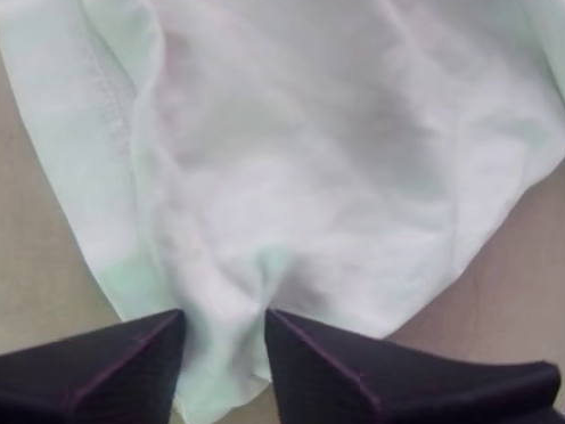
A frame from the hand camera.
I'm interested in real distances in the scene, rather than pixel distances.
- Length of the straight line joining pixel (205, 105) and pixel (539, 130)? A rough figure will do.
- ~16 cm
- From where the camera stands, is pixel (297, 66) or pixel (539, 130) closer?
- pixel (297, 66)
- Identify whichever of pixel (540, 352) and pixel (205, 105) lies farther from the camera.
- pixel (540, 352)
